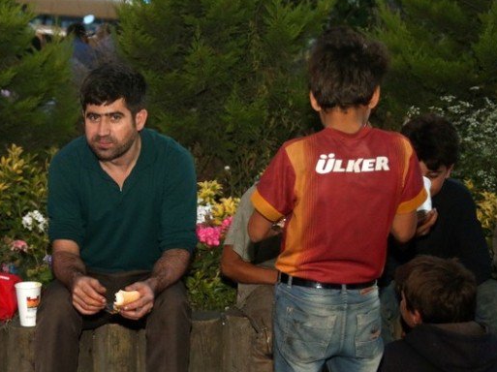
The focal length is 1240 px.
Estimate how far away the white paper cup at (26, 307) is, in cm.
548.0
